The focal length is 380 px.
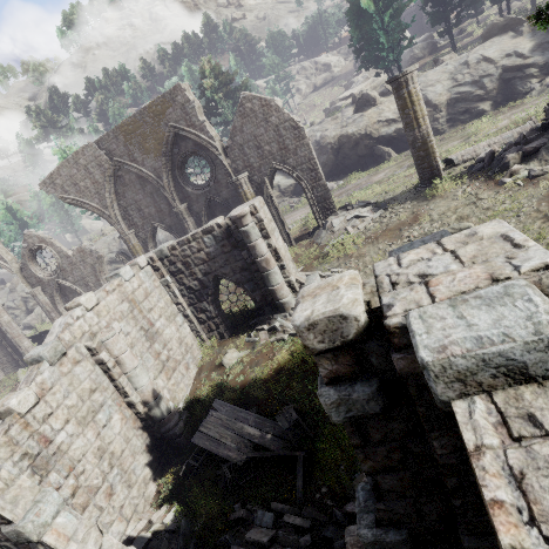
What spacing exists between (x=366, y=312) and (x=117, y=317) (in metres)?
10.7

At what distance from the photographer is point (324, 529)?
7529 millimetres

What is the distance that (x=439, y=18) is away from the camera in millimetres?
42066

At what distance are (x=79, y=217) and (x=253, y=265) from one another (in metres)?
67.1

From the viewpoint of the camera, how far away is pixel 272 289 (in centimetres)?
1420

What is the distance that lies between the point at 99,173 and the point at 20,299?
29720 millimetres

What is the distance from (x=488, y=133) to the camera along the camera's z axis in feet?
70.7

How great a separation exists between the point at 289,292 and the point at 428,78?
23446mm

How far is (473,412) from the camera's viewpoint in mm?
2135

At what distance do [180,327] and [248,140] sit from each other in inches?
391

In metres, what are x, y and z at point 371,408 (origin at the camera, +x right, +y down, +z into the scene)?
(0.99, 1.40, 3.83)

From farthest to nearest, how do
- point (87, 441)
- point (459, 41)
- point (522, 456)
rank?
1. point (459, 41)
2. point (87, 441)
3. point (522, 456)

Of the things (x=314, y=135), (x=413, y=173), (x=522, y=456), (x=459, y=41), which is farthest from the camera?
(x=459, y=41)

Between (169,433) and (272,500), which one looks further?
(169,433)

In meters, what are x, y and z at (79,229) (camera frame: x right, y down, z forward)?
(-36.07, -8.05, 68.17)

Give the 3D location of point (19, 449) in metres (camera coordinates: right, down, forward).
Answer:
(-5.74, 3.95, 7.82)

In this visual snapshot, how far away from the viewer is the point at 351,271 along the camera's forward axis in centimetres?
401

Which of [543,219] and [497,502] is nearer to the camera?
[497,502]

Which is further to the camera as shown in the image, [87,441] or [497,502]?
[87,441]

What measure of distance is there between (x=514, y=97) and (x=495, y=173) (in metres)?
14.7

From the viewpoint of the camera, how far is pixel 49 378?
9147 millimetres

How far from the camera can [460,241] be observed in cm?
382

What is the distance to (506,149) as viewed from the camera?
1610 cm
